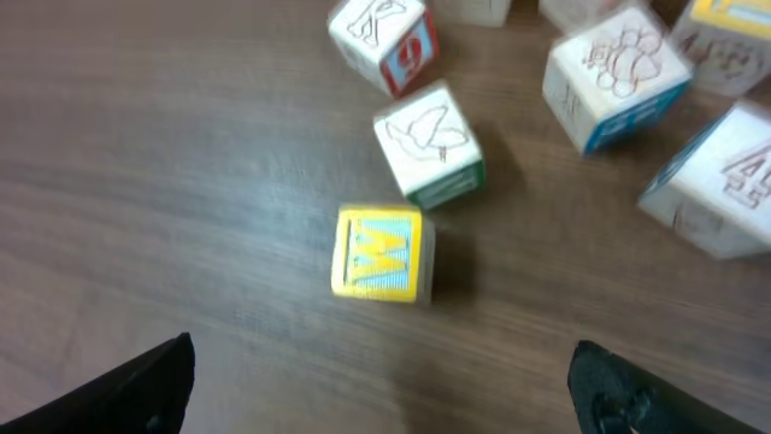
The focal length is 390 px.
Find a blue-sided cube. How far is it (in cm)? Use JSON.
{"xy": [614, 74], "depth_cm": 12.2}
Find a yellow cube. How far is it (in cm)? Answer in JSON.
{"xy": [384, 251], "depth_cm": 13.1}
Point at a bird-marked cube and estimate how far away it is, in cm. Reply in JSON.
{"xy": [430, 142], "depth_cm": 13.5}
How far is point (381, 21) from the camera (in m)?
0.152
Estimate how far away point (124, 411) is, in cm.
7.0
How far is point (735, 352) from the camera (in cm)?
12.4
